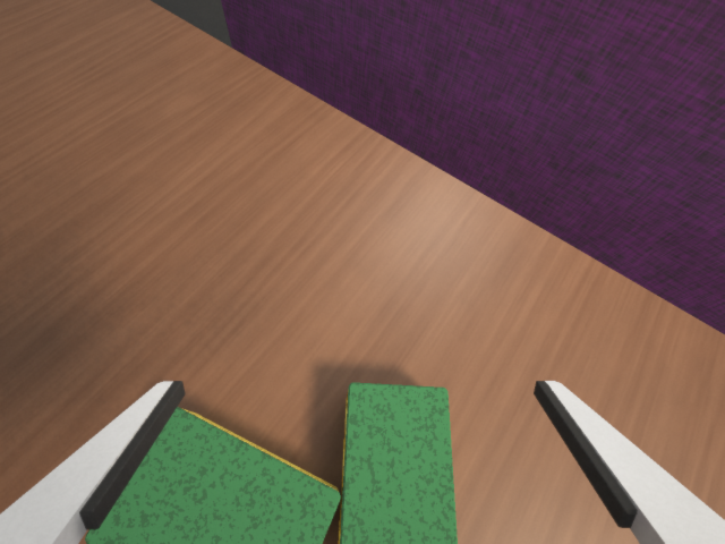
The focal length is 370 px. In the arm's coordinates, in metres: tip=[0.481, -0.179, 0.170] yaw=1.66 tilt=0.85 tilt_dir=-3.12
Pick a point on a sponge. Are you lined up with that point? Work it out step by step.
Sponge: at (397, 466)
Spot straight below the gripper: (342, 431)
Offset right in the image ≈ 0.031 m
Offset up in the image ≈ -0.021 m
Image right, in the arm's axes = (cos(yaw), sin(yaw)) = (cos(1.66), sin(1.66)) = (-0.089, 0.996)
Image up, in the arm's axes = (-sin(yaw), cos(yaw)) = (-0.996, -0.089)
Move = offset right × image right + offset up × image up = 0.031 × (-0.089, 0.996) + (-0.021) × (-0.996, -0.089) = (0.018, 0.033) m
Goal = tip + move = (0.481, -0.179) + (0.018, 0.033) = (0.499, -0.146) m
Distance to move = √(0.018² + 0.033²) = 0.038 m
Lined up (within 0.02 m)? 0.038 ≥ 0.02, so no
